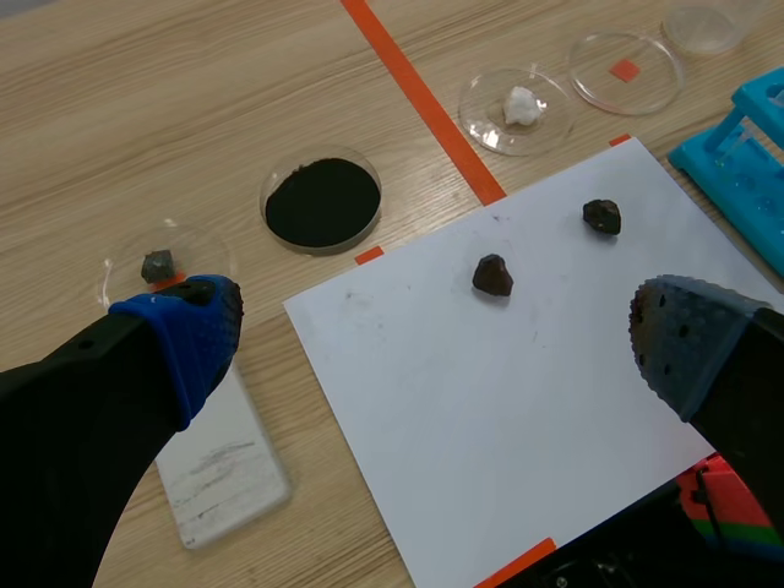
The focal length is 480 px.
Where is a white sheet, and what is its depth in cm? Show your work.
Location: (490, 417)
Opposite edges: (488, 207), (629, 505)
Size in the image = √((629 - 488)² + (505 - 207)²) = 330 px
True size ≈ 21.2 cm
Depth = focal length · true size / size in the image = 480 · 21.2 / 330 = 30.8 cm
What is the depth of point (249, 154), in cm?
37.5
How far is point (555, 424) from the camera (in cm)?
29.1
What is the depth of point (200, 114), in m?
0.392
